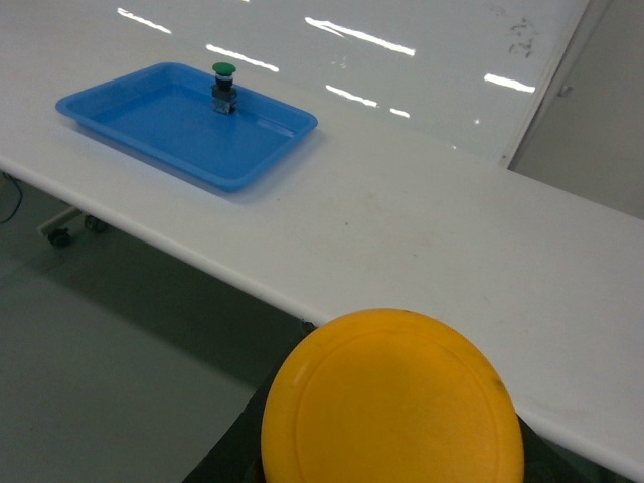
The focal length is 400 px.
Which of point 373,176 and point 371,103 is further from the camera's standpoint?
point 371,103

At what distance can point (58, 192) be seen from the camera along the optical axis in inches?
19.90

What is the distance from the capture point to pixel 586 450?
393mm

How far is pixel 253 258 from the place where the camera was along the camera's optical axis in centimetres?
48.0

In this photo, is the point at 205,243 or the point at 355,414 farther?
the point at 205,243

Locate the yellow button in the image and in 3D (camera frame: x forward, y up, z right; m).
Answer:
[392, 404], at (0.063, -0.024, 0.010)

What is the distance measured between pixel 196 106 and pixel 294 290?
42.4 centimetres

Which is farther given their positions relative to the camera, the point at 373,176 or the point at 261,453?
the point at 373,176

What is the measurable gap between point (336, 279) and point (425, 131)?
434 millimetres

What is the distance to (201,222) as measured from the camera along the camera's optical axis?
50.4cm

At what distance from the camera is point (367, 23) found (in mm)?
741

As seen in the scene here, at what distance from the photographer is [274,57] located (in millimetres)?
813

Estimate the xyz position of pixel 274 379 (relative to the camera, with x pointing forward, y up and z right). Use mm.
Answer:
(74, -24, -10)

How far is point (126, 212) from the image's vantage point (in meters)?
0.494

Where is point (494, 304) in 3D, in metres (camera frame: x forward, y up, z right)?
(0.503, -0.070, 0.208)

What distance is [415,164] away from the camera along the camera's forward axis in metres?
0.703

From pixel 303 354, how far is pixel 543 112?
0.813m
